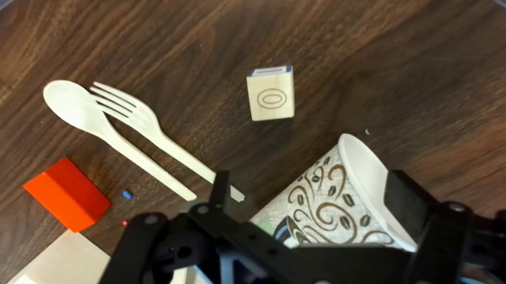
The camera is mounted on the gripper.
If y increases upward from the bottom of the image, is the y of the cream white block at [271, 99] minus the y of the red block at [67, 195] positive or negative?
positive
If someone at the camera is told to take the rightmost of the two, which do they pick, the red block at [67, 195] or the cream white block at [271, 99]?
the cream white block
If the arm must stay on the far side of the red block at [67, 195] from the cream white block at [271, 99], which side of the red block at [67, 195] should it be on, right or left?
left
